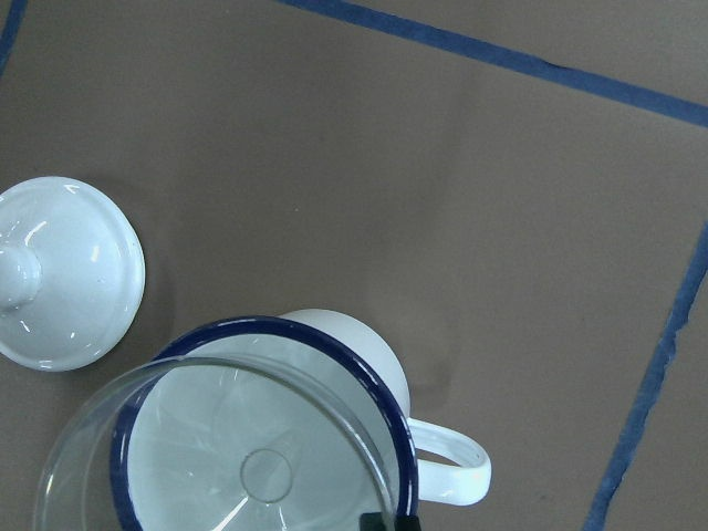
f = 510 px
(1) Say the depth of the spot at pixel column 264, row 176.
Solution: around 0.280 meters
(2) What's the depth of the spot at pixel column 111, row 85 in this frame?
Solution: around 0.291 meters
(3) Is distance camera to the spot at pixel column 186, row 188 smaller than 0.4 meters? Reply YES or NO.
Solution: YES
